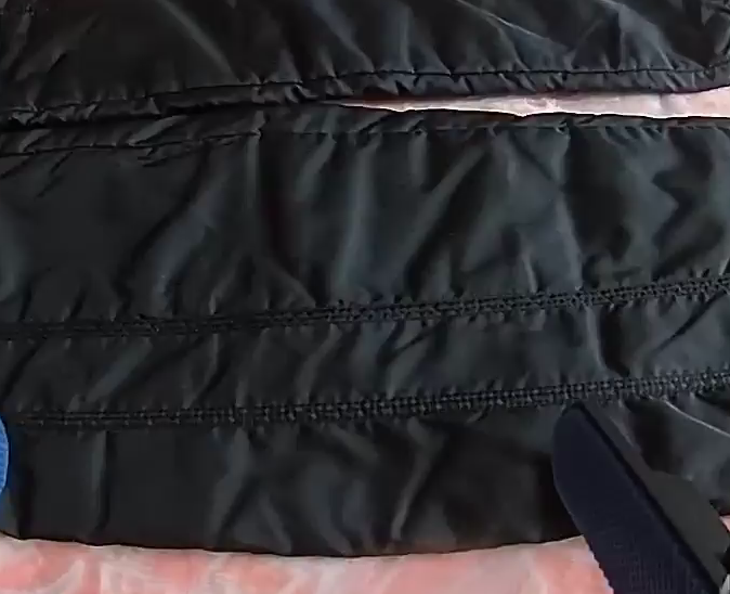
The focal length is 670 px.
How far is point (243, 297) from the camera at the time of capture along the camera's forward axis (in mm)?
271

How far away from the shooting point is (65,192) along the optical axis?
28.7cm

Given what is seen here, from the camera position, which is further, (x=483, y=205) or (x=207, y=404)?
(x=483, y=205)

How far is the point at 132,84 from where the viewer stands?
1.000ft

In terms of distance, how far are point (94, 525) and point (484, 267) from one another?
0.622ft

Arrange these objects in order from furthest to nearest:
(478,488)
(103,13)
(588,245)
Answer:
1. (103,13)
2. (588,245)
3. (478,488)

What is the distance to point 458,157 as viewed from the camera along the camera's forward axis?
29.7cm

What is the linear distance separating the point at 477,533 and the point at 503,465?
0.028 m

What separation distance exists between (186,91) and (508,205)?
163 mm

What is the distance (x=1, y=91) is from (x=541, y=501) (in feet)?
1.064

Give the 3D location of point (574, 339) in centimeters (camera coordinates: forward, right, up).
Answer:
(26.4, 8.6, -1.9)

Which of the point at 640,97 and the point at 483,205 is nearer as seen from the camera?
the point at 483,205

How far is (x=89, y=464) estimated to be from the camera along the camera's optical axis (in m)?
0.242

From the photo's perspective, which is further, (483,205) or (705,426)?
(483,205)

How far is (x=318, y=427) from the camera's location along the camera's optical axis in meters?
0.252

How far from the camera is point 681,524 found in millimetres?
83

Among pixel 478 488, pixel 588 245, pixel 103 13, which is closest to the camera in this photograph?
pixel 478 488

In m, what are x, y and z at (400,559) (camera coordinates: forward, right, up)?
(0.240, 0.015, -0.100)

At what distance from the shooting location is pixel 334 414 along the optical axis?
25.3cm

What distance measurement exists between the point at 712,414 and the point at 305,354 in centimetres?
17.1

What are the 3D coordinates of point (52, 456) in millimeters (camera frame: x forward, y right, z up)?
(243, -124, -67)

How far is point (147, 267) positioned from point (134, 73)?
107mm

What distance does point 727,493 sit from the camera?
0.233 m
